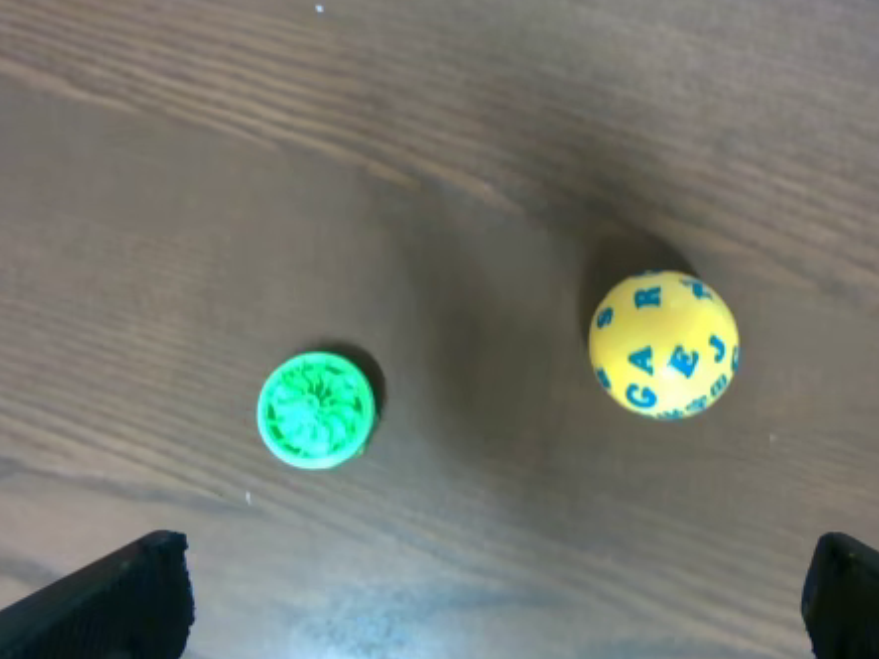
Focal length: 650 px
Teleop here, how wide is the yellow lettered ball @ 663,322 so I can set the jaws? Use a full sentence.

A grasp on the yellow lettered ball @ 663,322 requires a jaw opening of about 62 mm.

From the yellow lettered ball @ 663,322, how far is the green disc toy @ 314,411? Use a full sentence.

The vector from the yellow lettered ball @ 663,322 to the green disc toy @ 314,411 has a length of 155 mm.

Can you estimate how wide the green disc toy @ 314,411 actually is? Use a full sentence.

A grasp on the green disc toy @ 314,411 requires a jaw opening of about 52 mm.

